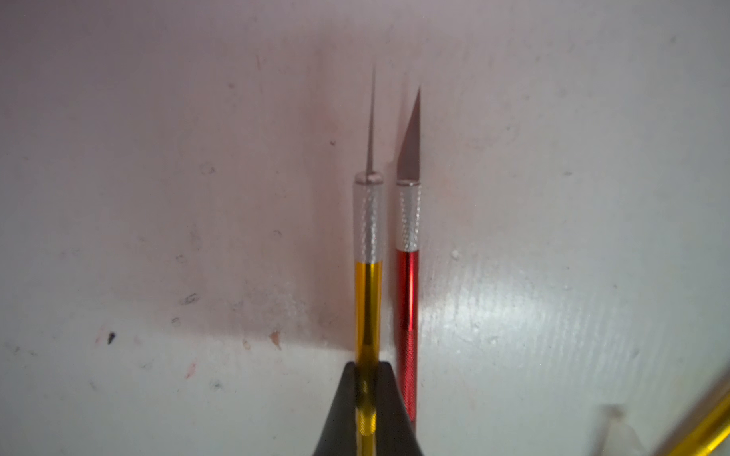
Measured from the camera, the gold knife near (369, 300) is 9.3 cm away.
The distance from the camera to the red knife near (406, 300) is 9.6 cm.
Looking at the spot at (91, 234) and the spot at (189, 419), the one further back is the spot at (189, 419).
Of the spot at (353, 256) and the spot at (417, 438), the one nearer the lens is the spot at (353, 256).
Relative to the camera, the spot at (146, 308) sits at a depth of 10.1 cm.
